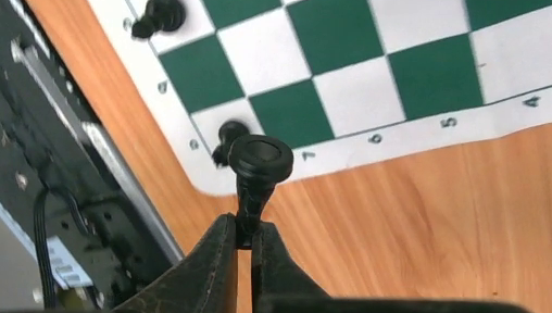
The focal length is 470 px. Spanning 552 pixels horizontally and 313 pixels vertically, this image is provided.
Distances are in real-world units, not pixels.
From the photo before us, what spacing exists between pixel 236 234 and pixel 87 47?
169mm

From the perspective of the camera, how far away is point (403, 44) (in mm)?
217

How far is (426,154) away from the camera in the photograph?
0.809ft

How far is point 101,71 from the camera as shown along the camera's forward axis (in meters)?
0.261

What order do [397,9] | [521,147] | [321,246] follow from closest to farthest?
[397,9] → [521,147] → [321,246]

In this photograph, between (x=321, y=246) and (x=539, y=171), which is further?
(x=321, y=246)

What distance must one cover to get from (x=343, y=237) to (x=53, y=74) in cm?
19.8

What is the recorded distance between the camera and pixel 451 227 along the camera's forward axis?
0.880 ft

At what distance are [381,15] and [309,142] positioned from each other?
0.252 feet

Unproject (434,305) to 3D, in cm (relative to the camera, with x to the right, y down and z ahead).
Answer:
(1.2, 1.1, 3.4)

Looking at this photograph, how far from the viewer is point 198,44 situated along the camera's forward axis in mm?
238

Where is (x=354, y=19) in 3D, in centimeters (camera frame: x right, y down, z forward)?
(3.6, -6.3, 21.5)

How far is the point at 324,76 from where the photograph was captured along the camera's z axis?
9.18 inches

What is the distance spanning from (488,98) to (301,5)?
0.097 metres

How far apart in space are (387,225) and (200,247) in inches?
7.18

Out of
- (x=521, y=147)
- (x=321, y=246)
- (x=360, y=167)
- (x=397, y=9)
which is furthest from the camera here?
(x=321, y=246)

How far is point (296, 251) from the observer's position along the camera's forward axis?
304 millimetres

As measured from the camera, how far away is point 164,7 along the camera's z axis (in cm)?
22.5

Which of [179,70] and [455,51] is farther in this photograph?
[179,70]

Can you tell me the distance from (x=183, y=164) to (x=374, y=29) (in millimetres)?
137

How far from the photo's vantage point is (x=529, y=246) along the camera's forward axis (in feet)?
0.864

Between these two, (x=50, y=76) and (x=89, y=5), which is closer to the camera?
(x=89, y=5)

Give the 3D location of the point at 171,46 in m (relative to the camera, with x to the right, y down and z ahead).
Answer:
(-0.054, -0.057, 0.242)
